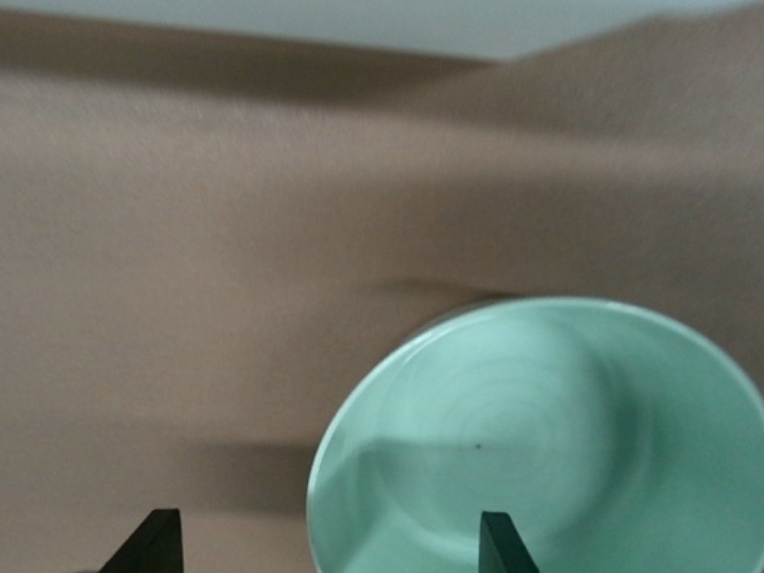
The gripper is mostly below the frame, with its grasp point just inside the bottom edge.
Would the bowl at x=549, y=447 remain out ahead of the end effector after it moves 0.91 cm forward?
yes
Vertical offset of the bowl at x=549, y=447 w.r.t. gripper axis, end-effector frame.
Relative to where the jaws point in the wrist view, the bowl at x=549, y=447 is 2.4 cm up.
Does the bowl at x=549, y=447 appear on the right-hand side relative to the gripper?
yes
